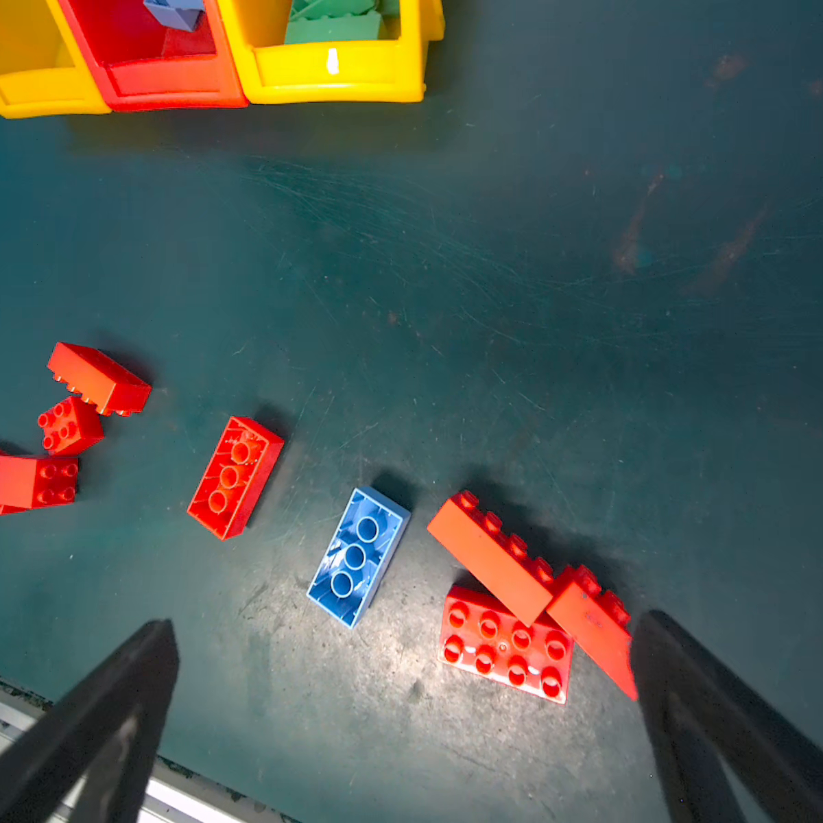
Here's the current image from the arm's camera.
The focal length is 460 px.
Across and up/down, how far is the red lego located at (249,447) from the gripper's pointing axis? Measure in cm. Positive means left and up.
(7.9, -7.2)
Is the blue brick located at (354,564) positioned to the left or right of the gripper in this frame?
left
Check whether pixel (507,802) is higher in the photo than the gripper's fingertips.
no
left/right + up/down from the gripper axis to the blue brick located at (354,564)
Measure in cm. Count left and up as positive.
(1.4, -11.2)
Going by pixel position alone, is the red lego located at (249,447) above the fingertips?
yes
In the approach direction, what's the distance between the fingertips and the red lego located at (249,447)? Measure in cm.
17.5
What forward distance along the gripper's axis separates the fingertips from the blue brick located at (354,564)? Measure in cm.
12.7
